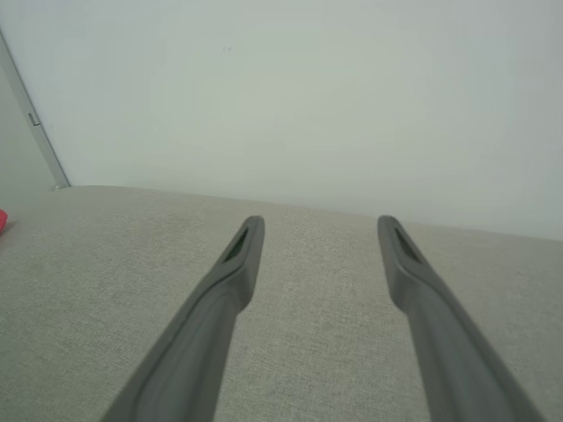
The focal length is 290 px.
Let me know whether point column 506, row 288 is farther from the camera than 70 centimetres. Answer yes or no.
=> No.
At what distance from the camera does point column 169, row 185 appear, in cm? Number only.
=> 82.5
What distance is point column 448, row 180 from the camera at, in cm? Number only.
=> 54.5
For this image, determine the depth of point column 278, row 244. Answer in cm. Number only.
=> 39.4
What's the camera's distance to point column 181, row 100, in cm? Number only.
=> 68.3
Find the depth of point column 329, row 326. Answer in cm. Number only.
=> 27.2
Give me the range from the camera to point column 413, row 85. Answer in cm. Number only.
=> 49.1
